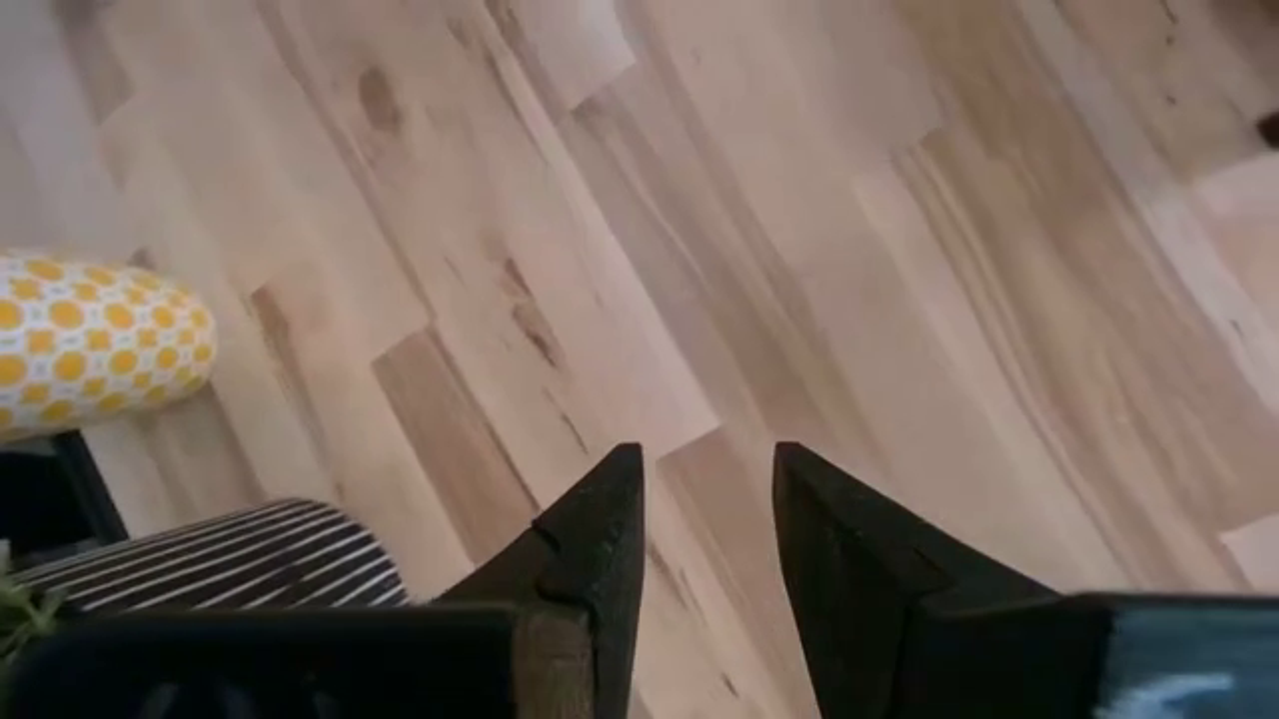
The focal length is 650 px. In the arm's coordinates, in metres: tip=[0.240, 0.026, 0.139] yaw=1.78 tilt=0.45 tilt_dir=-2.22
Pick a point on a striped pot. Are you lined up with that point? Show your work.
Striped pot: at (220, 560)
Going straight down, the gripper lands at: (796, 400)
Gap right in the picture ≈ -0.203 m
Gap up in the picture ≈ -0.060 m
Picture right, in the arm's axes = (cos(yaw), sin(yaw)) = (cos(1.78), sin(1.78)) = (-0.208, 0.978)
Picture up, in the arm's axes = (-sin(yaw), cos(yaw)) = (-0.978, -0.208)
Move = gap right × picture right + gap up × picture up = -0.203 × (-0.208, 0.978) + (-0.060) × (-0.978, -0.208) = (0.101, -0.186) m
Goal = tip + move = (0.240, 0.026) + (0.101, -0.186) = (0.341, -0.160) m
Length of the move = √(0.101² + (-0.186)²) = 0.212 m
Lined up (within 0.02 m)? 0.212 ≥ 0.02, so no
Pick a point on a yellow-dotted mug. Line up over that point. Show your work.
Yellow-dotted mug: at (90, 342)
Going straight down, the gripper lands at: (796, 400)
Gap right in the picture ≈ -0.269 m
Gap up in the picture ≈ 0.021 m
Picture right, in the arm's axes = (cos(yaw), sin(yaw)) = (cos(1.78), sin(1.78)) = (-0.208, 0.978)
Picture up, in the arm's axes = (-sin(yaw), cos(yaw)) = (-0.978, -0.208)
Move = gap right × picture right + gap up × picture up = -0.269 × (-0.208, 0.978) + 0.021 × (-0.978, -0.208) = (0.035, -0.267) m
Goal = tip + move = (0.240, 0.026) + (0.035, -0.267) = (0.275, -0.241) m
Length of the move = √(0.035² + (-0.267)²) = 0.269 m
Already lined up (within 0.02 m)? 0.269 ≥ 0.02, so no
